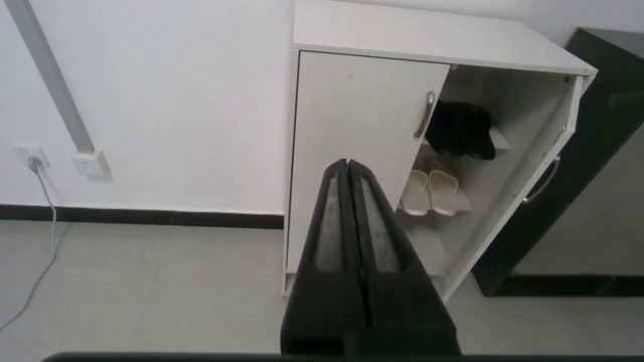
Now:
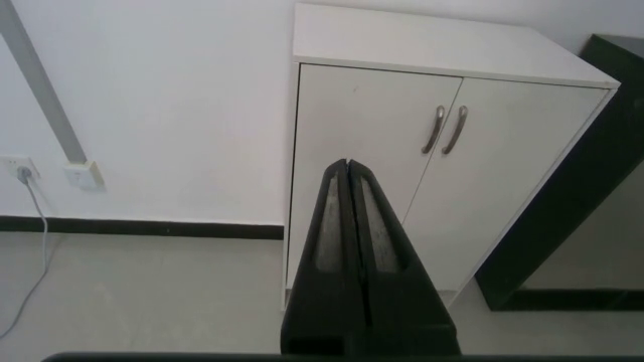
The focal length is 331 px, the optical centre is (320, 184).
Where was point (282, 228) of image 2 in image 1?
[282, 218]
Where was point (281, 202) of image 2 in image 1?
[281, 192]
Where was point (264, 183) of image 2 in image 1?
[265, 173]
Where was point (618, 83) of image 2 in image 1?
[595, 70]
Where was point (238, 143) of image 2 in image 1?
[241, 133]
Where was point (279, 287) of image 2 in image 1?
[279, 272]
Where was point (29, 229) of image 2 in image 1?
[38, 218]
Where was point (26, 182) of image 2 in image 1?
[36, 171]
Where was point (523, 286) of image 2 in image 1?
[515, 271]
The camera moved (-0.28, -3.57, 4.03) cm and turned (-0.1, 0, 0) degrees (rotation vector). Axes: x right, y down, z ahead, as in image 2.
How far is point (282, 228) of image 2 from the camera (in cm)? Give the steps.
Match in image 1: (282, 218)
Lens distortion: small
Without the rotation = (282, 218) rotated by (0.1, 0, 0) degrees = (282, 217)
Parallax in y = 217 - 228 = -11 px
Pixels from centre = 217 - 184 = 33 px
Depth = (focal length * move down - pixels from centre * move ahead) / parallax = (331 * (-3.57) - 33 * 4.03) / (-11) = (-1181.67 - 132.99) / (-11) = -1314.66 / (-11) = 119.5 cm
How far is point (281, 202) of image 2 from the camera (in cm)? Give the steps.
Match in image 1: (281, 192)
Lens distortion: small
Without the rotation = (281, 192) rotated by (0.1, 0, 0) degrees = (281, 191)
Parallax in y = 191 - 202 = -11 px
Pixels from centre = 191 - 184 = 7 px
Depth = (focal length * move down - pixels from centre * move ahead) / parallax = (331 * (-3.57) - 7 * 4.03) / (-11) = (-1181.67 - 28.21) / (-11) = -1209.88 / (-11) = 110.0 cm
